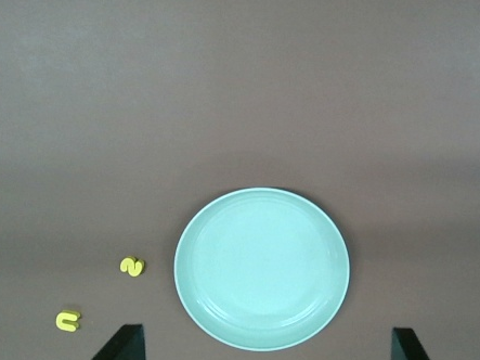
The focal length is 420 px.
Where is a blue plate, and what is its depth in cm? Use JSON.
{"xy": [261, 264], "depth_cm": 49.5}
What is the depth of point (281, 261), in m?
0.495
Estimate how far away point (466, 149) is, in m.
0.477
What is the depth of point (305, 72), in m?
0.456
